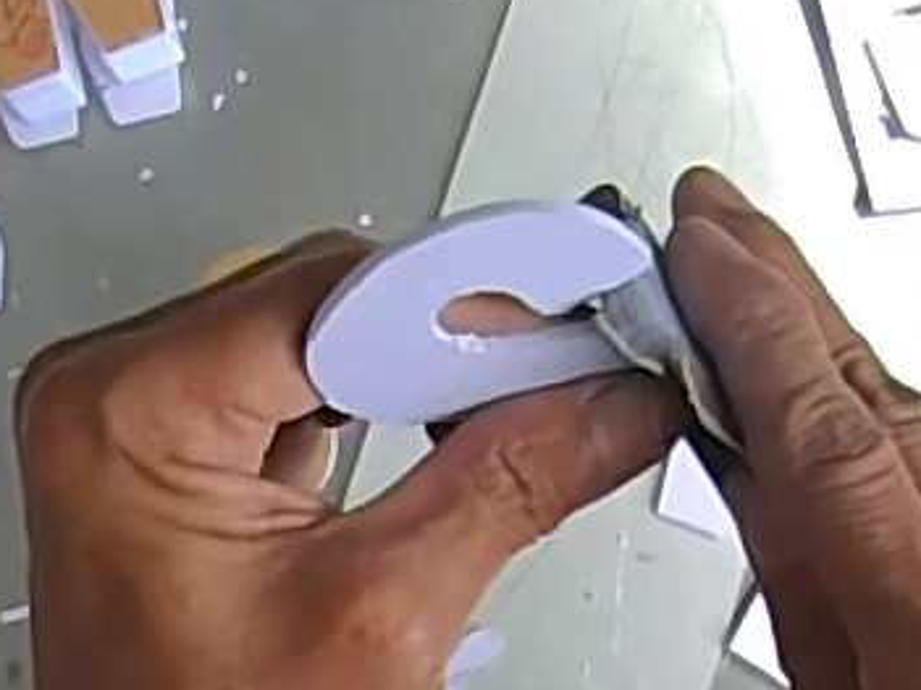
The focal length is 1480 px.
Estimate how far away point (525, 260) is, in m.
0.226
